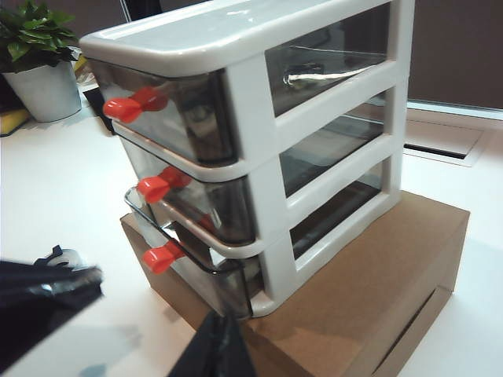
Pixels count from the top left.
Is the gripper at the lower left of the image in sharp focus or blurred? The gripper at the lower left appears blurred.
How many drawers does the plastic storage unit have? The plastic storage unit has three drawers.
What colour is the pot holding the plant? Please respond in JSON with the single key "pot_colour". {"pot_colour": "white"}
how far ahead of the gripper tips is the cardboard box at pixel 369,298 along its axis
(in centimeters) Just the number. 8.7
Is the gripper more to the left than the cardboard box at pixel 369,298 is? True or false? true
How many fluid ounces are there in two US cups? 16 fluid ounces
